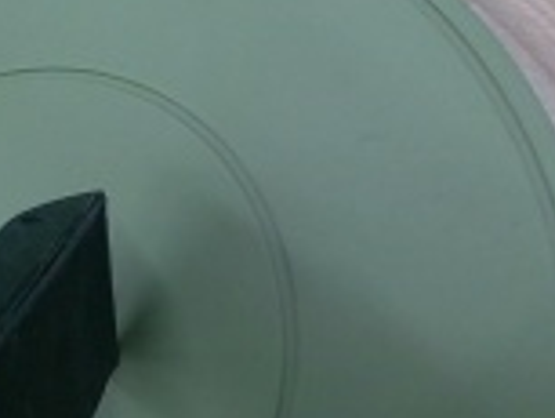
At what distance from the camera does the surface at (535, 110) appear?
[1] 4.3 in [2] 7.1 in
[1]
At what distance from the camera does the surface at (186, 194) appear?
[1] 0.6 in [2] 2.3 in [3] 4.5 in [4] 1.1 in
[3]
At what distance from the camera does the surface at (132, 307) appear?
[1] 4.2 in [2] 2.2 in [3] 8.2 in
[1]
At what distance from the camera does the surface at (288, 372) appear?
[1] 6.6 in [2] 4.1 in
[2]
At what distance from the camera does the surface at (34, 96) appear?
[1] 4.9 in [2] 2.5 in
[1]
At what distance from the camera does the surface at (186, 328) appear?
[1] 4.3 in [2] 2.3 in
[1]
